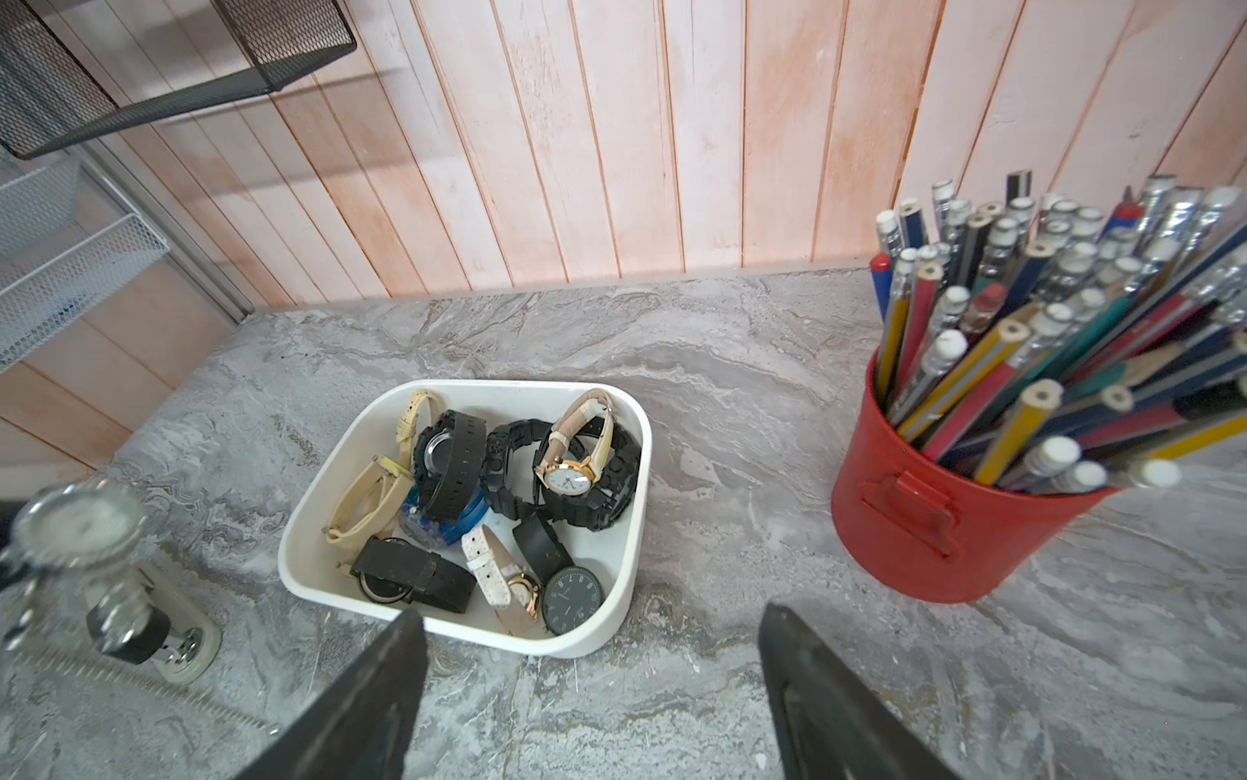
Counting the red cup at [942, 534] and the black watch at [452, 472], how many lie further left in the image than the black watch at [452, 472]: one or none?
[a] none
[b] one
a

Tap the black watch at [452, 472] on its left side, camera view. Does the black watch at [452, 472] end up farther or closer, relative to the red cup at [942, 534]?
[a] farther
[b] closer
b

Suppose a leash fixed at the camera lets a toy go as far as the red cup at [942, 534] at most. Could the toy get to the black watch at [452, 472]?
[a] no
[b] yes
a

